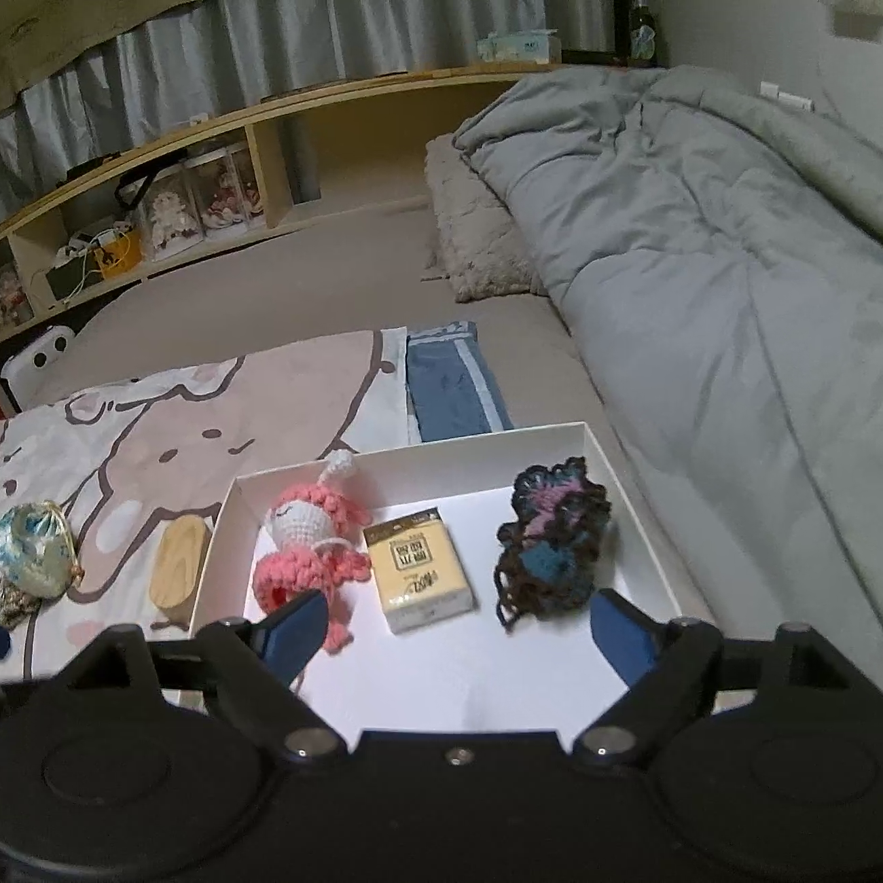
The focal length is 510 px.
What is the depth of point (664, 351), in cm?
38.2
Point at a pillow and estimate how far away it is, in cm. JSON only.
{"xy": [481, 243], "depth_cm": 66.5}
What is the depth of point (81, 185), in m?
0.741
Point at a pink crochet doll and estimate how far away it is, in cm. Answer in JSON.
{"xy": [311, 522], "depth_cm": 32.0}
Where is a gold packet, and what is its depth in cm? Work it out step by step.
Location: (420, 581)
Edges: (376, 582), (456, 555)
Size in the image = sqrt((456 - 376)^2 + (582 - 555)^2) = 84 px
Physical size: about 5.3 cm
Distance = focal length * physical size / size in the image = 510 * 5.3 / 84 = 32.2 cm
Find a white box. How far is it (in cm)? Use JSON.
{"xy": [451, 676], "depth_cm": 27.9}
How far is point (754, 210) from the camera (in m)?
0.409
